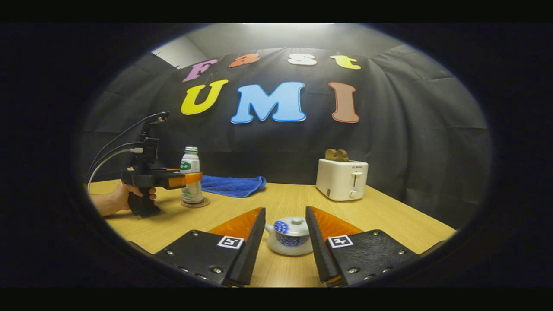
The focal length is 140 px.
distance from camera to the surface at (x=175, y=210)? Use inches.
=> The depth is 11.2 inches.
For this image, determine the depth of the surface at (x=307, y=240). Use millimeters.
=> Its depth is about 156 millimeters.
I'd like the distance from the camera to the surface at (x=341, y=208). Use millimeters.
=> Roughly 352 millimeters.
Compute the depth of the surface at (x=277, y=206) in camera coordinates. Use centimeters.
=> Roughly 37.7 centimeters from the viewpoint.
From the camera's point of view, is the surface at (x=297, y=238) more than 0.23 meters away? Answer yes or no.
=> No.
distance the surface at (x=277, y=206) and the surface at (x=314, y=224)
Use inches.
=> Somewhere around 11.0 inches.
